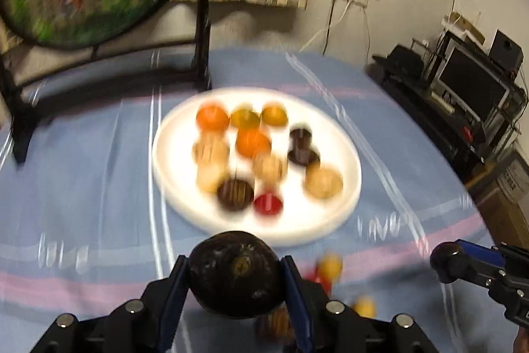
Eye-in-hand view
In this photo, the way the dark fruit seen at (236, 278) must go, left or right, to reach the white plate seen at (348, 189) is right.
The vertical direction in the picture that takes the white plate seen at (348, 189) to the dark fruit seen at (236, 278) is down.
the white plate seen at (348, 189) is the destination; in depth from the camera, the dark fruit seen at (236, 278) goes farther
